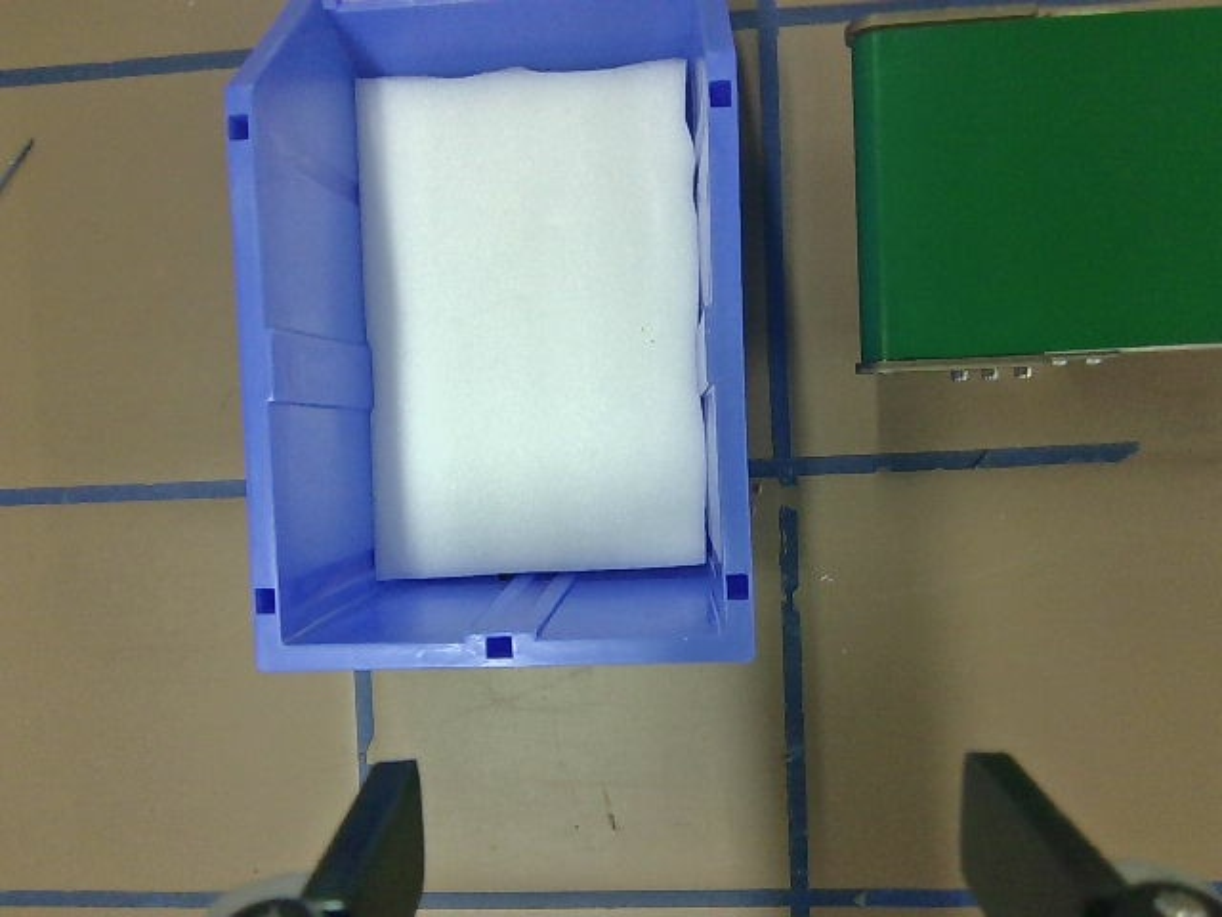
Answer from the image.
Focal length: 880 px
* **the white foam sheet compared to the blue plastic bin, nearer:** the blue plastic bin
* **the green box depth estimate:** 39.4 centimetres
